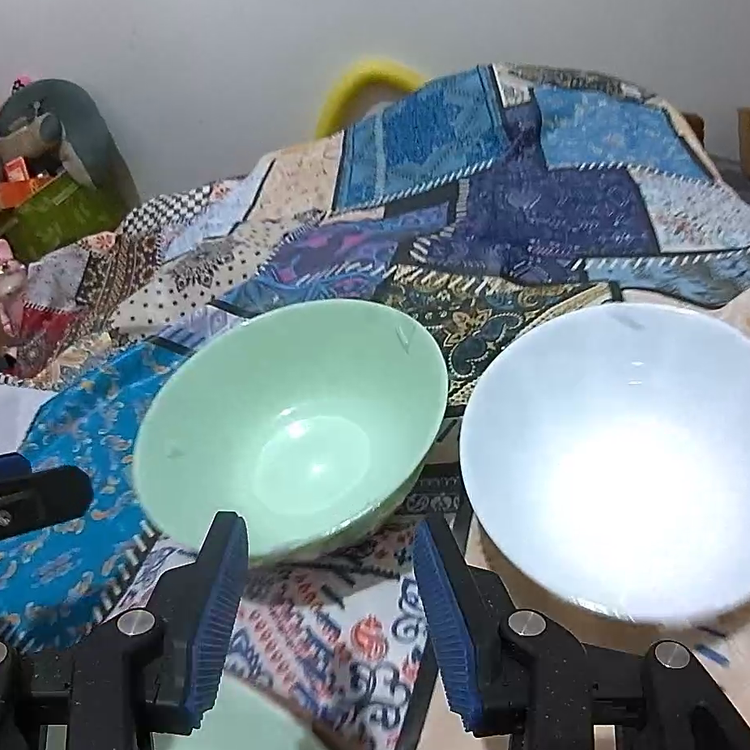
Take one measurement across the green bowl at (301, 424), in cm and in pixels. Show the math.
Actual size ≈ 14.1 cm
Opposite edges: (136, 492), (446, 376)
Apparent size = √((446 − 136)² + (492 − 376)²) = 331 px
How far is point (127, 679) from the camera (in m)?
0.064
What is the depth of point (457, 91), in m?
0.568
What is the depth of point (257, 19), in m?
1.121
